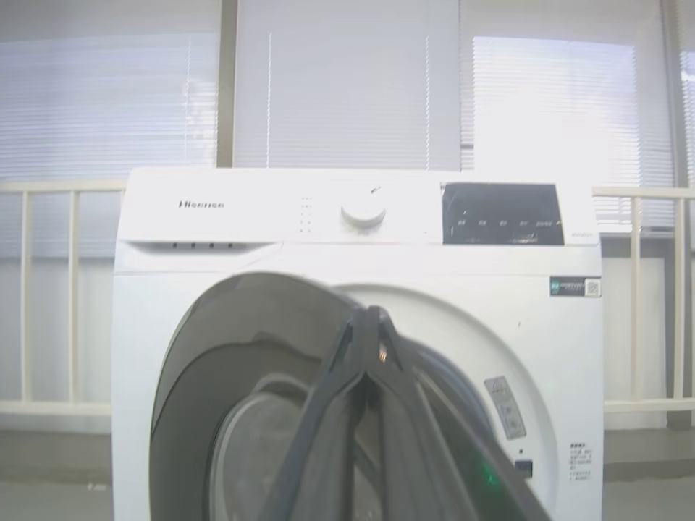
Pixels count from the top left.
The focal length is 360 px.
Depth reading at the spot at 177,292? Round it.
Approximately 0.40 m.
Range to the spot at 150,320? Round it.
Approximately 0.40 m.
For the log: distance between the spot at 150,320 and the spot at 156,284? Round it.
Approximately 0.04 m.
